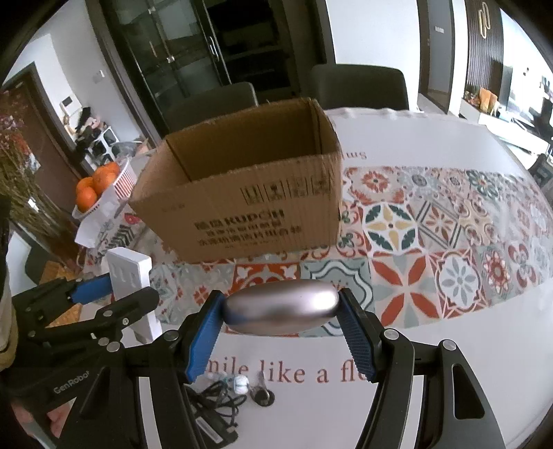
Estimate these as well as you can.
> distance camera pixel (250, 399)
(Unit: meters)
0.191 m
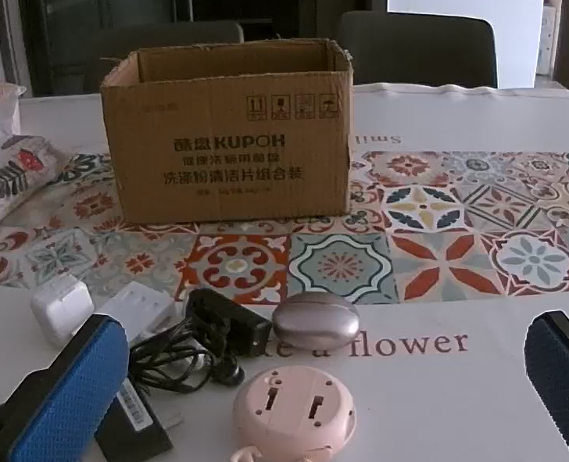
> distance camera pixel (331, 273)
(Unit: meters)
0.411 m
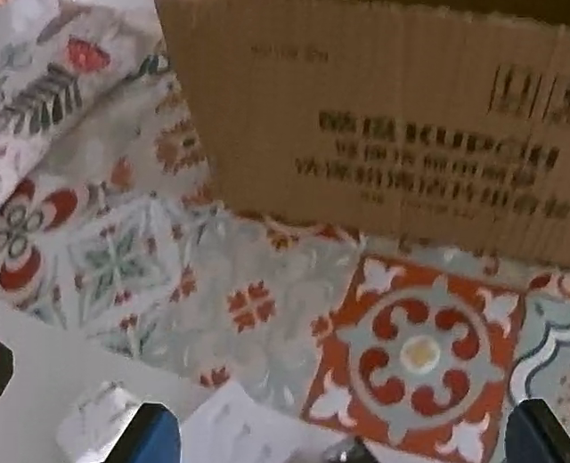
> distance camera pixel (493, 219)
(Unit: meters)
0.252 m
